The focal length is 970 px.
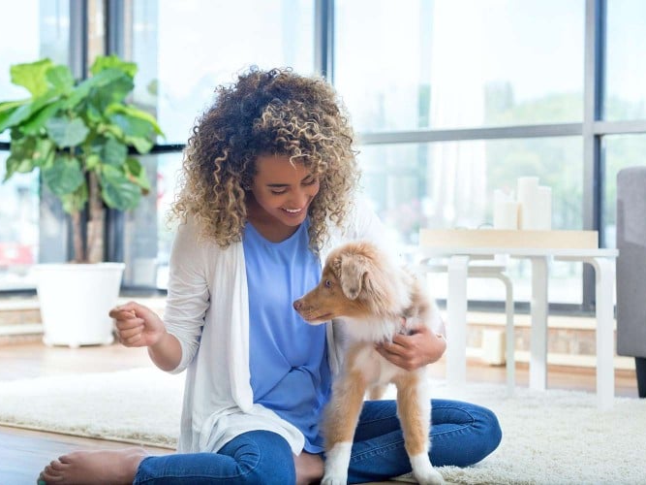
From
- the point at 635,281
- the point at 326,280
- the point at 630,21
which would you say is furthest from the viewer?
the point at 630,21

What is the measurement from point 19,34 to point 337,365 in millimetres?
4365

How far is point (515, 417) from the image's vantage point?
3104mm

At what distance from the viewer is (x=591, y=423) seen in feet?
9.83

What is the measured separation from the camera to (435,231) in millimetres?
3545

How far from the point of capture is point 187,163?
2.07 m

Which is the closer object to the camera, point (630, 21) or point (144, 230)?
point (630, 21)

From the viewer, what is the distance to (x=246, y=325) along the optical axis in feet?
6.56

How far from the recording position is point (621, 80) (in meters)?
4.58

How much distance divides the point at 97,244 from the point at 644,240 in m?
3.50

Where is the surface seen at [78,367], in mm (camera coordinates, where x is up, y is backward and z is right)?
(-579, -4485, -1135)

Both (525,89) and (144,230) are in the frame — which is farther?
(144,230)

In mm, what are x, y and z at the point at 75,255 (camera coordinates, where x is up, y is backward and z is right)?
(-81, -5995, -1542)

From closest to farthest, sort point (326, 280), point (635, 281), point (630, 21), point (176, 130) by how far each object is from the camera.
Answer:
point (326, 280)
point (635, 281)
point (630, 21)
point (176, 130)

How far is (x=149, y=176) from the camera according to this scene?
237 inches

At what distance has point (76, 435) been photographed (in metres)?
2.83

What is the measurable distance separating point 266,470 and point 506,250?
175cm

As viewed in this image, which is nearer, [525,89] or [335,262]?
[335,262]

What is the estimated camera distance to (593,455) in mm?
2512

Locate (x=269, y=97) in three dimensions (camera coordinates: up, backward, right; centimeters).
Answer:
(29, -196, -11)

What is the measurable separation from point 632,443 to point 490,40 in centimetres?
272

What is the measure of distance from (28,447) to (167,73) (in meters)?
3.70

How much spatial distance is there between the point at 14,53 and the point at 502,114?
2.92 metres
